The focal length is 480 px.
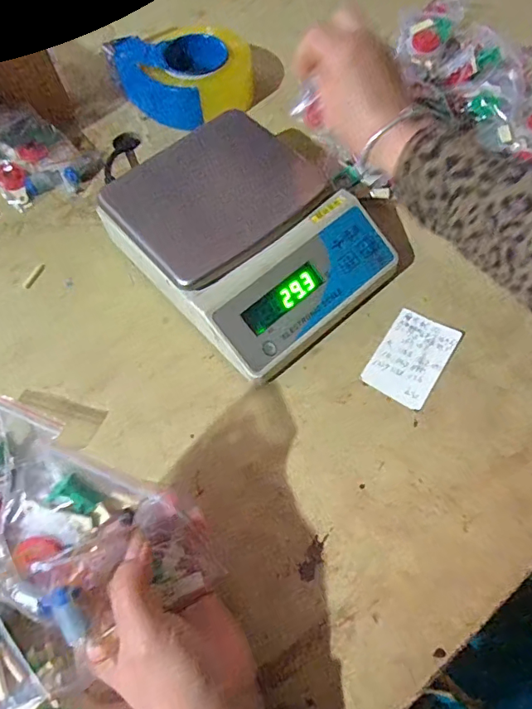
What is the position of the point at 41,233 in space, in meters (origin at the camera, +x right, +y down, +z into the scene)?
(-0.251, -0.135, 0.531)

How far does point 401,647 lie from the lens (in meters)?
0.34

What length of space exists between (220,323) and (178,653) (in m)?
0.24

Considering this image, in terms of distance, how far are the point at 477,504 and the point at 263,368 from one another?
20.3 centimetres

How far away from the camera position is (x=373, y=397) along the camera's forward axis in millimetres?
422

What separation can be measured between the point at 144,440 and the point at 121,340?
0.367 feet

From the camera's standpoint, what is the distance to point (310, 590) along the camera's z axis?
1.164ft

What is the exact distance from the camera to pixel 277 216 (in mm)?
449

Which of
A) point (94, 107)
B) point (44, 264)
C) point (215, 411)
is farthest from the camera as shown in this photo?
point (94, 107)

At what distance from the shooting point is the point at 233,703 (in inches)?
10.53

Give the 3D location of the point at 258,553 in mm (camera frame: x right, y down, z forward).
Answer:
(-6, 153, 364)

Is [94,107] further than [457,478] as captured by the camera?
Yes

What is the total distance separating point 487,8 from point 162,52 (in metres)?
0.44

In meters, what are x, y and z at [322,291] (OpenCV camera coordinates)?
(0.052, -0.058, 0.436)

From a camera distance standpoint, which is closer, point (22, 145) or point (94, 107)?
point (22, 145)

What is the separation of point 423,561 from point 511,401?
161mm

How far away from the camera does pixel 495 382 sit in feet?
1.39

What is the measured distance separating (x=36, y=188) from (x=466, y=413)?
0.52 metres

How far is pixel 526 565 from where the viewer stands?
0.35 meters

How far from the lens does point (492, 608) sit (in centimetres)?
34.2

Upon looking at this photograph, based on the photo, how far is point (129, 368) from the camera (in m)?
0.45

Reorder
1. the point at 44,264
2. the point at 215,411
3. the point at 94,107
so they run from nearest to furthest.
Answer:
the point at 215,411 → the point at 44,264 → the point at 94,107

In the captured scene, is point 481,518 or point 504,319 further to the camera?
point 504,319
